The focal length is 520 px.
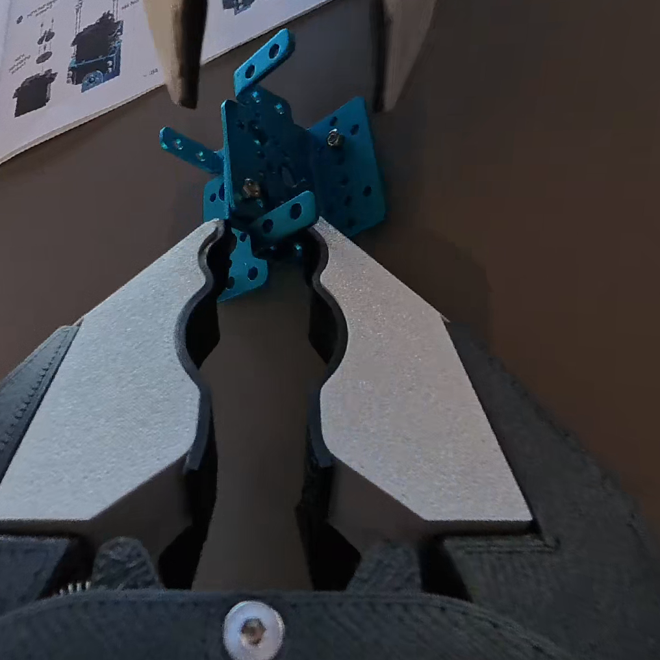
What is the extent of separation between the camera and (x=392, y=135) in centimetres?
16.0

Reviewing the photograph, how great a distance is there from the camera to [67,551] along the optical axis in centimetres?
6.2

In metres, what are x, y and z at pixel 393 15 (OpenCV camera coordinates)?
(0.014, -0.072, 0.111)

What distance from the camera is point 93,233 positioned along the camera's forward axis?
0.198m

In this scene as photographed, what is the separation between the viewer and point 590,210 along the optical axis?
13.5 cm

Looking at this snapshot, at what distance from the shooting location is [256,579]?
5.69 inches

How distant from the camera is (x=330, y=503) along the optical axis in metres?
0.077

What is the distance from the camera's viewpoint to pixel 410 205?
152 mm

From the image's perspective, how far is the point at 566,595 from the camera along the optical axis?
0.064 m

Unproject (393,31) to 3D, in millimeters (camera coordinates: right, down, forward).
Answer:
(14, -69, 114)

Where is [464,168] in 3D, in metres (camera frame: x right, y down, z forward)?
(0.037, -0.048, 0.149)

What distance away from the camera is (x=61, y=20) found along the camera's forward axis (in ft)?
0.788
